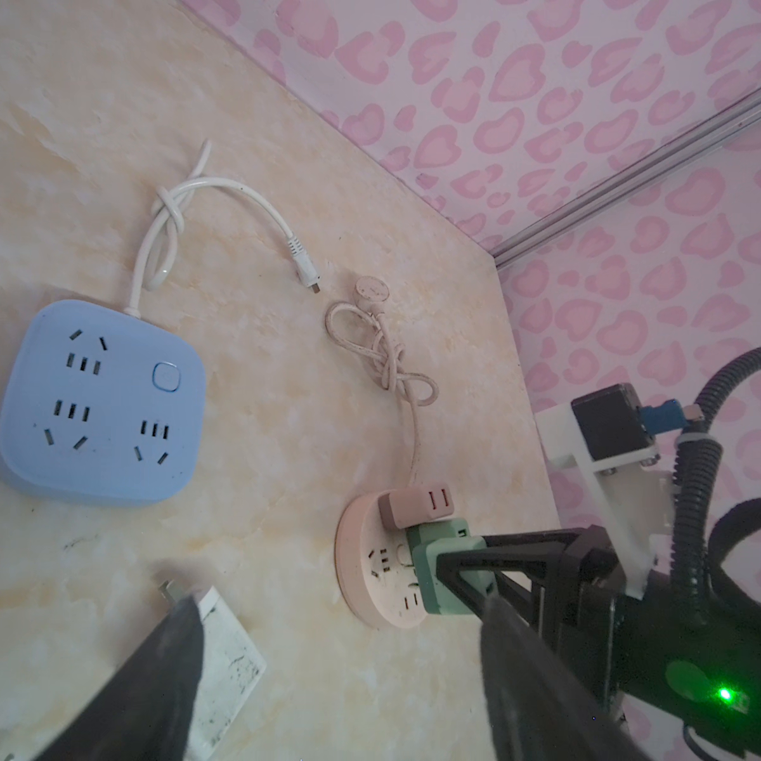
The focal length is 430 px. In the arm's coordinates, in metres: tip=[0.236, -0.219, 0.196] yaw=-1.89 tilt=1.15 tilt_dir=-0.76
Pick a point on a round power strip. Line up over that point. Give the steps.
Round power strip: at (373, 561)
Where the gripper would land: (80, 625)
Offset right in the picture ≈ 0.184 m
Offset up in the picture ≈ 0.041 m
Picture right, in the arm's axes = (cos(yaw), sin(yaw)) = (cos(-1.89), sin(-1.89)) = (-0.314, -0.949)
Picture up, in the arm's axes = (-sin(yaw), cos(yaw)) = (0.949, -0.314)
Move = offset right · picture right + offset up · picture up = 0.184 · (-0.314, -0.949) + 0.041 · (0.949, -0.314) = (-0.019, -0.187) m
New position = tip + move = (0.236, -0.219) + (-0.019, -0.187) = (0.217, -0.406) m
Distance to move = √((-0.019)² + (-0.187)²) = 0.188 m
Lined up before moving (within 0.02 m)? 0.188 ≥ 0.02, so no
